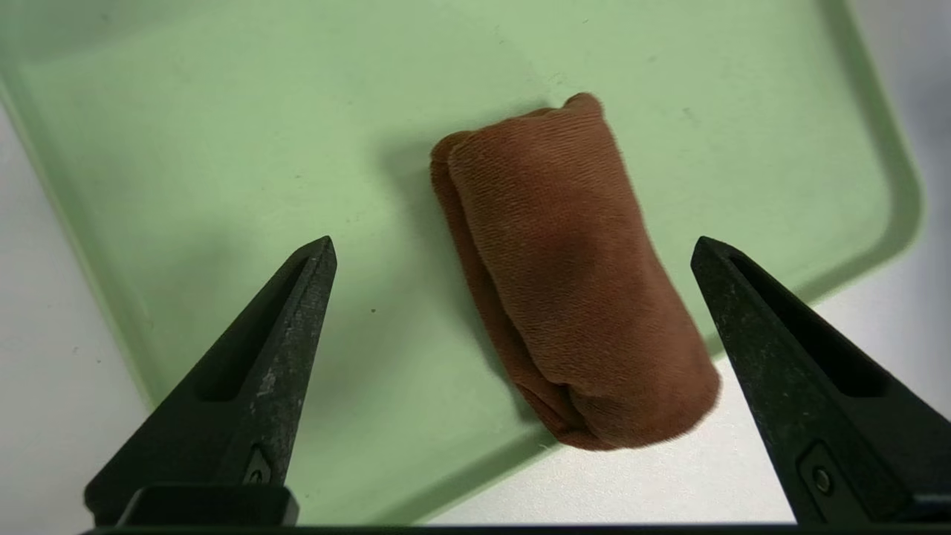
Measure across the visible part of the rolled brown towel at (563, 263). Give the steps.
Physical span: about 12.5 cm
Endpoints: (501, 121), (643, 445)
Apparent span = sqrt((643 - 501)^2 + (445 - 121)^2) = 354 px
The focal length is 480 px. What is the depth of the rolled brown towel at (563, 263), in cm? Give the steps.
Depth = focal length * physical span / apparent span = 480 * 12.5 / 354 = 16.9 cm
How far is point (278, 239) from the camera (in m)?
0.20
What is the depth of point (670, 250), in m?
0.23
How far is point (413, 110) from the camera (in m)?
0.21
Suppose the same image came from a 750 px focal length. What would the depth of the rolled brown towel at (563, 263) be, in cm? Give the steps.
Depth = focal length * physical span / apparent span = 750 * 12.5 / 354 = 26.5 cm
